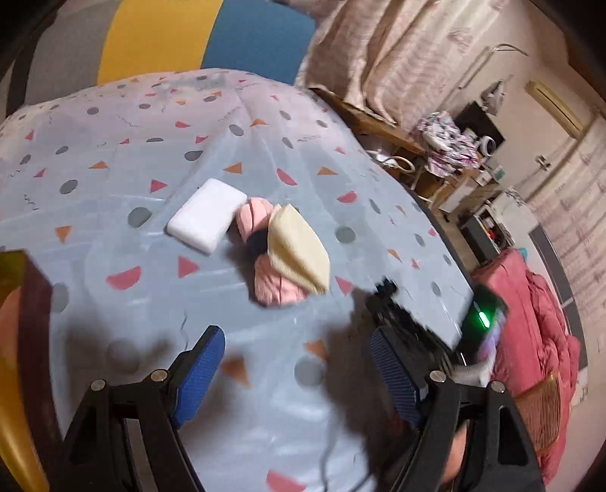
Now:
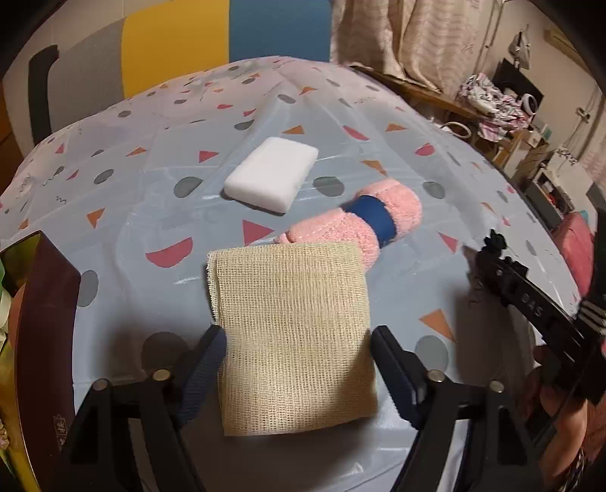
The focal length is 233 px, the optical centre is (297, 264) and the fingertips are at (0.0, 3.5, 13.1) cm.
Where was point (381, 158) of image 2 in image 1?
[302, 203]
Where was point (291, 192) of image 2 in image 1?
[216, 237]
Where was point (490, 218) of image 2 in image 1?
[392, 264]
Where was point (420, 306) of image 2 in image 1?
[305, 335]
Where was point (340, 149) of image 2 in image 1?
[267, 193]
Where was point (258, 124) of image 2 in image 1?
[205, 156]
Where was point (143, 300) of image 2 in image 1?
[105, 314]
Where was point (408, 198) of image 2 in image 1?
[313, 245]
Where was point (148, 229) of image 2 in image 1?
[108, 254]
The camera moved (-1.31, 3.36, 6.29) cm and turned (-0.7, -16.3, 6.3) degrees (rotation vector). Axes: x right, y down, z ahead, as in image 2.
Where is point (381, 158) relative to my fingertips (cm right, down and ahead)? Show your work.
Same point in image 1: (302, 203)
Lens distortion: too large to triangulate
Estimated depth ≈ 25.3 cm
Right of the camera ≈ 10.3 cm
Down from the camera ≈ -13.2 cm
From the fingertips = (right, down, depth) − fingertips = (10.3, -13.2, 25.3) − (0.0, 3.5, 13.1) = (10.3, -16.7, 12.2) cm
Between the fingers? no
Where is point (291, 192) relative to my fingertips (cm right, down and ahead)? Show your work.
Same point in image 1: (216, 237)
Lens distortion: small
Corrected for the turn = (216, 237) rotated by (0.7, 16.3, -6.3) degrees = (283, 241)
Parallax in y = 241 − 192 = 49 px
Pixels from centre = 241 − 264 = -23 px
Depth = (focal length × move down − pixels from centre × move ahead) ÷ parallax = (233 × 3.36 − (-23) × 6.29) ÷ 49 = (782.88 − (-144.67)) ÷ 49 = 927.55 ÷ 49 = 18.9 cm
Right of the camera ≈ -0.5 cm
Down from the camera ≈ -6.1 cm
From the fingertips = (right, down, depth) − fingertips = (-0.5, -6.1, 18.9) − (0.0, 3.5, 13.1) = (-0.5, -9.6, 5.8) cm
Between the fingers? no
